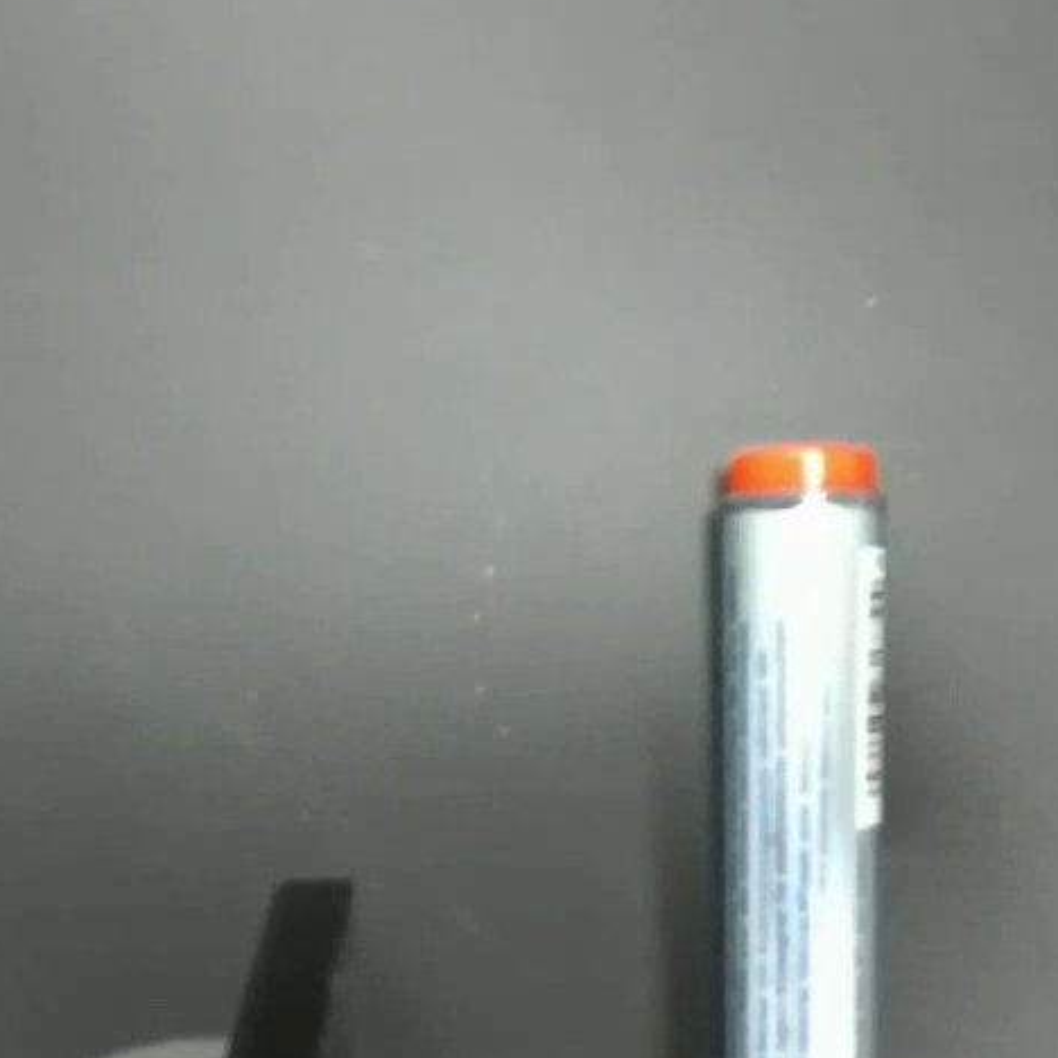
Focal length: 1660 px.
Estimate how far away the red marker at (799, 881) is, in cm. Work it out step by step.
Physical span ≈ 2.0 cm
Edges: (713, 880), (878, 882)
Span in pixels = sqrt((878 - 713)^2 + (882 - 880)^2) = 165 px
Distance from the camera = focal length * physical span / span in pixels = 1660 * 2.0 / 165 = 20.1 cm
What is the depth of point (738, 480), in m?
0.20
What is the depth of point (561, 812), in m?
0.21
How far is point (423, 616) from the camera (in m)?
0.21
